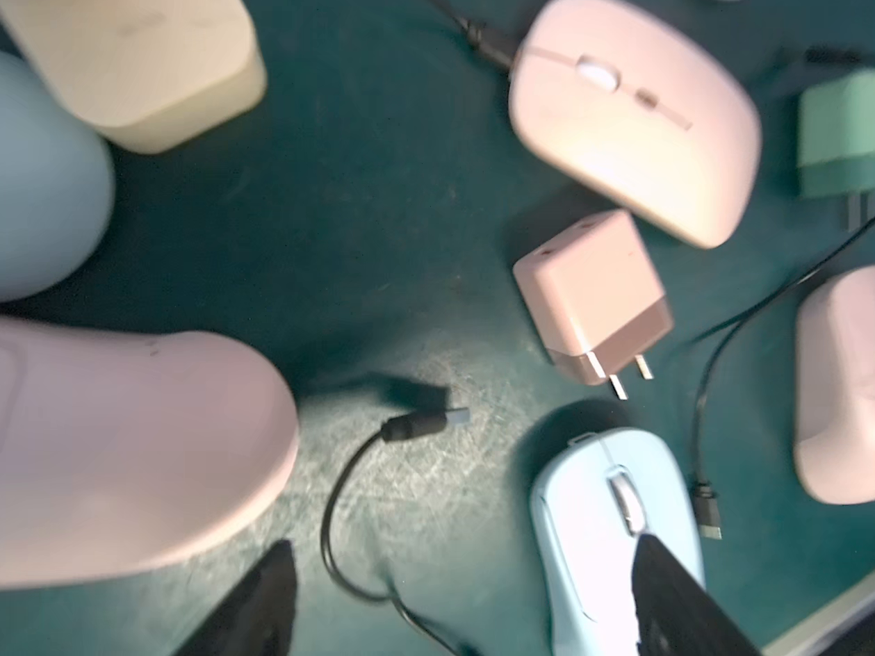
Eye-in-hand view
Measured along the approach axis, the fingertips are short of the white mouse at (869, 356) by 104 mm.
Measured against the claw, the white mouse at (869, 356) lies right.
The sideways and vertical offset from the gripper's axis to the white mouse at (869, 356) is 176 mm right and 31 mm down.
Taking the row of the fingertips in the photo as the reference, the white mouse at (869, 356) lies above it.
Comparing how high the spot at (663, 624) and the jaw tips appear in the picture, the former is lower.
